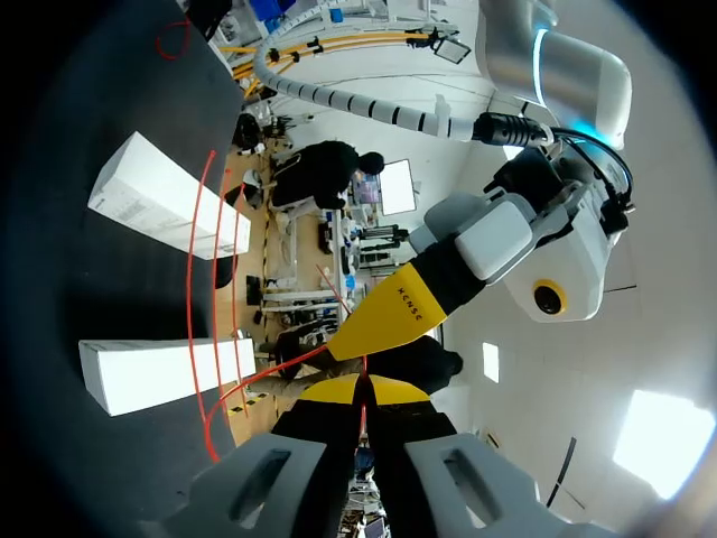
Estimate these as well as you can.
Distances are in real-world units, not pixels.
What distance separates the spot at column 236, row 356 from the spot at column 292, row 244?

2.21 m

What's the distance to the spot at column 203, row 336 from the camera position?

0.36 m

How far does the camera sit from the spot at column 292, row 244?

2.41 m

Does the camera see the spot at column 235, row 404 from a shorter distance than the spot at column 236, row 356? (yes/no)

no

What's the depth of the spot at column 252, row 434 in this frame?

1.38 m

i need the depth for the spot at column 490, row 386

3.07 m

